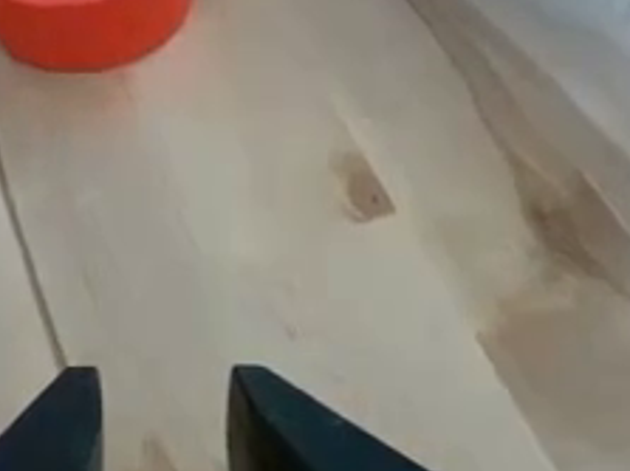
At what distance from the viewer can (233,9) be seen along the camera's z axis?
0.262m

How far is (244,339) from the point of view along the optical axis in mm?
205

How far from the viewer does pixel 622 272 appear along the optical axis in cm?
22.3

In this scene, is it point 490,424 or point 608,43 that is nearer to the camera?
point 490,424

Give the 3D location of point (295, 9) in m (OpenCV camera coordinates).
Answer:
(-0.007, -0.063, 0.264)

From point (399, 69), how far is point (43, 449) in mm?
189

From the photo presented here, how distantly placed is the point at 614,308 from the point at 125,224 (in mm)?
110

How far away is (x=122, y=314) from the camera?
0.676 feet

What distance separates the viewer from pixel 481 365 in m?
0.207

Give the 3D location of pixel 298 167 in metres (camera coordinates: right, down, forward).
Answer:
(-0.005, -0.017, 0.233)

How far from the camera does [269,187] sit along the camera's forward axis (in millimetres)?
229

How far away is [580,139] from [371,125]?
0.049 meters

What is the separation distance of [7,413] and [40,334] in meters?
0.020

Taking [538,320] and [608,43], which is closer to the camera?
[538,320]

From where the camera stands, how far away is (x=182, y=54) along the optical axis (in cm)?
25.3

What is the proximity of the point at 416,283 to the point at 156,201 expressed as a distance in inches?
2.51

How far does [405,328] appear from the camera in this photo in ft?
0.690

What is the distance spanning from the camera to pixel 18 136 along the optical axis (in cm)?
23.3

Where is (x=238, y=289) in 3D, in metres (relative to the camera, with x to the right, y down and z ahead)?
(-0.018, 0.012, 0.212)

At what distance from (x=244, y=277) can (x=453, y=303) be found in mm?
46

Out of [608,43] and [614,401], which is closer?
[614,401]
